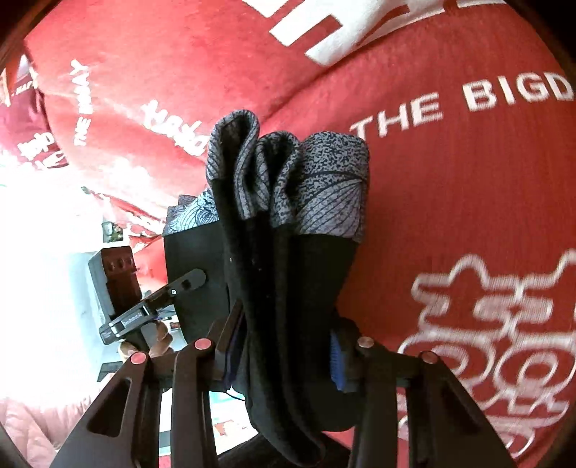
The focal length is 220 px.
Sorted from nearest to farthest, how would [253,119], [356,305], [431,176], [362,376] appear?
[362,376], [253,119], [431,176], [356,305]

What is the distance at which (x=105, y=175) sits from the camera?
0.554 m

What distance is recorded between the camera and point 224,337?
0.276 ft

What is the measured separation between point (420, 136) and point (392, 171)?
0.127 feet

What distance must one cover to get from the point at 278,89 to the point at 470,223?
231 millimetres

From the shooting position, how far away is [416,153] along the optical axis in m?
0.136

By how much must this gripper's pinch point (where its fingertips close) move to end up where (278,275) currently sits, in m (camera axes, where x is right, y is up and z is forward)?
(-0.003, 0.024, -0.040)

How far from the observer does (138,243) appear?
156.9 cm

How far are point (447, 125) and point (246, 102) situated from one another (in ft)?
0.724

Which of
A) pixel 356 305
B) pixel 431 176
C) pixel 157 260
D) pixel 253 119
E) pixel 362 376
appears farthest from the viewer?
pixel 157 260

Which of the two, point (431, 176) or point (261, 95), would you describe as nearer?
point (431, 176)

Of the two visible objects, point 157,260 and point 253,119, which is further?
point 157,260

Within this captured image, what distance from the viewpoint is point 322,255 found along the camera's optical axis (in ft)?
0.290

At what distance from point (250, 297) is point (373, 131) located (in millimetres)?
171

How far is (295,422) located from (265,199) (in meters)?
0.113

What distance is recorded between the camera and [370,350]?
0.239 feet

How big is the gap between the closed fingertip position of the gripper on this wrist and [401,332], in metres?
0.097

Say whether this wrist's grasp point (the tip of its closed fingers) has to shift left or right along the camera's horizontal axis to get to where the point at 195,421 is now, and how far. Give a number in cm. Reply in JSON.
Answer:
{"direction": "left", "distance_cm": 2.5}

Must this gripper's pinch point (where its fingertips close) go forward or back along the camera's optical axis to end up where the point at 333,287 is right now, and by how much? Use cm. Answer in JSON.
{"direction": "back", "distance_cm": 3.8}

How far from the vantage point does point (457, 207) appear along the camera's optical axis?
11.2cm

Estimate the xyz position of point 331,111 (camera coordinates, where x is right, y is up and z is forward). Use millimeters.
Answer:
(53, 145, 209)

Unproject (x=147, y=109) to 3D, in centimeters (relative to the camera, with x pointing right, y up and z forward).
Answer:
(-21.7, 21.8, 26.0)

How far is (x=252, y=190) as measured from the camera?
89mm

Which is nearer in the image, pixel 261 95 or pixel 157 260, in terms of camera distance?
pixel 261 95

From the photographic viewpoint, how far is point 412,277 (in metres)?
0.140

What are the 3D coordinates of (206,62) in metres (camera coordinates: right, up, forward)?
(-0.082, 0.194, 0.168)

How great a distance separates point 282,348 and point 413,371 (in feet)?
0.186
